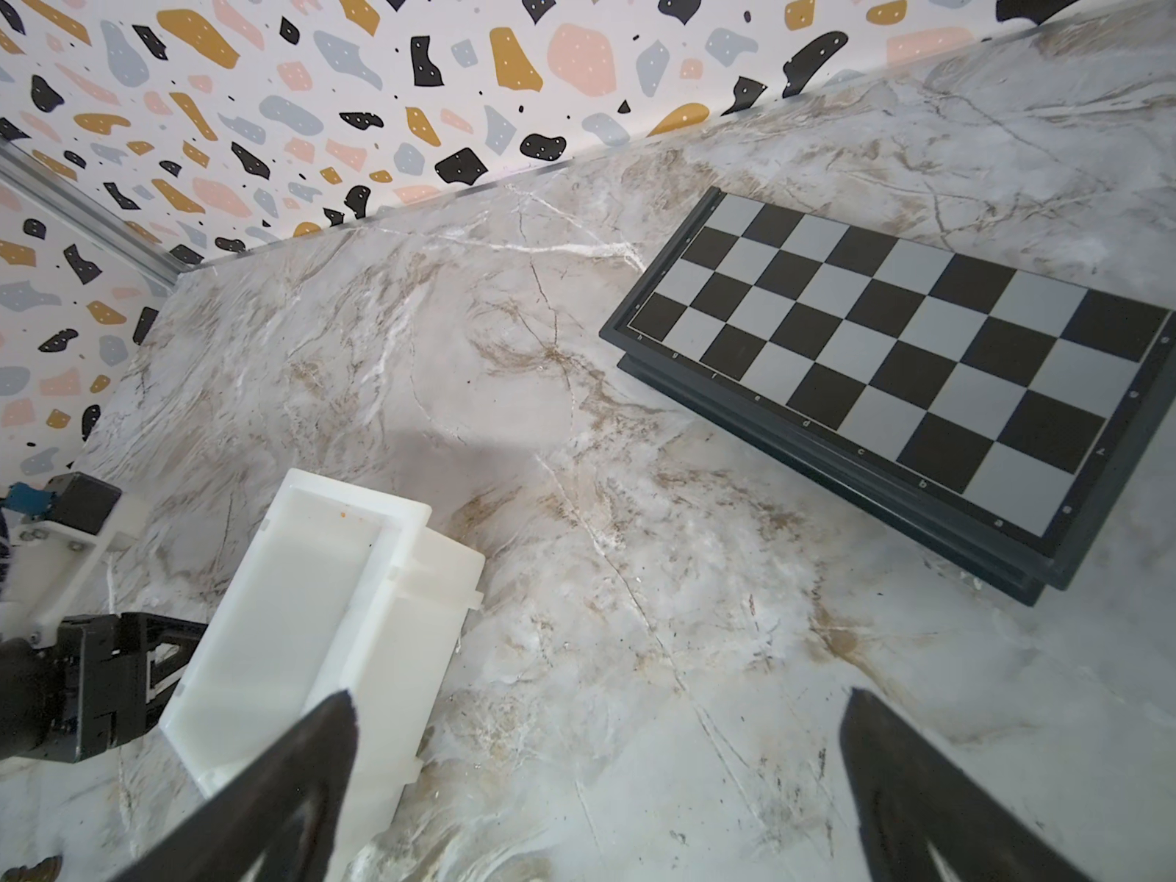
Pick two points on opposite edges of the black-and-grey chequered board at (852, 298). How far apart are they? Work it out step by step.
Real size ≈ 22.3 cm
Endpoints: (704, 221), (1105, 431)
Size in the image = √((1105 − 704)² + (431 − 221)²) = 453 px
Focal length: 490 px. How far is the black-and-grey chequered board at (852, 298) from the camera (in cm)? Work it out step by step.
Distance from the camera = focal length × real size ÷ size in the image = 490 × 22.3 ÷ 453 = 24.1 cm
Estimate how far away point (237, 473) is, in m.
0.464
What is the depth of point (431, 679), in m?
0.287
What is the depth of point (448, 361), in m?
0.420
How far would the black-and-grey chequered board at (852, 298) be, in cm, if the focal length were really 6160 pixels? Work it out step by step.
Distance from the camera = focal length × real size ÷ size in the image = 6160 × 22.3 ÷ 453 = 303.2 cm
